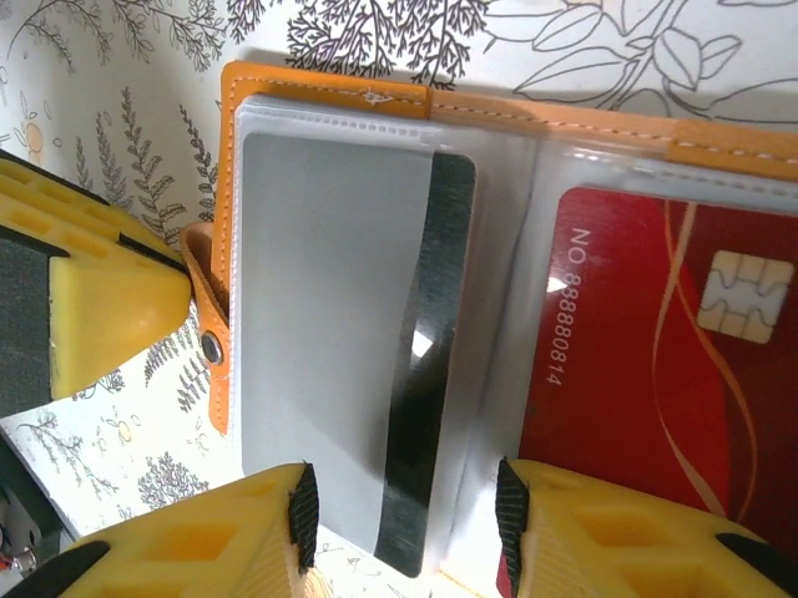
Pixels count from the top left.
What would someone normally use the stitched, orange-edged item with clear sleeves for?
It's normally used to store and carry cards, such as bank or ID cards.
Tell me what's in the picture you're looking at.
An open orange-brown card holder with clear plastic sleeves lies on a white surface printed with plants, holding a grey card with a black stripe and a red card with a chip, with yellow and black gripper parts around it.
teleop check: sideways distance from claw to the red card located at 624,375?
Right by 3.2 centimeters
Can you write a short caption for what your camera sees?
Yellow gripper fingers over an open card holder on a botanical-print surface.
